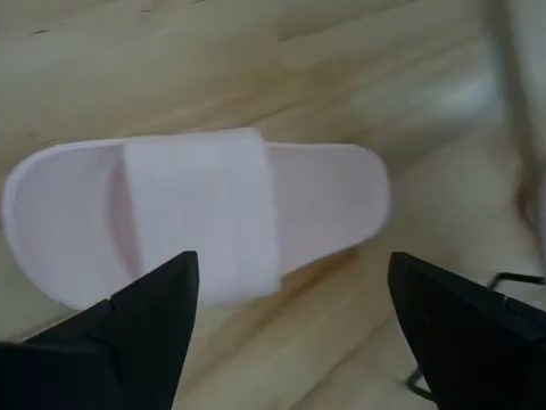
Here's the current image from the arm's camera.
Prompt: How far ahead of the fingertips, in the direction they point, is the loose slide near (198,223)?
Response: Approx. 71 mm.

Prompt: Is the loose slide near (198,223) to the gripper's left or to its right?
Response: Left.

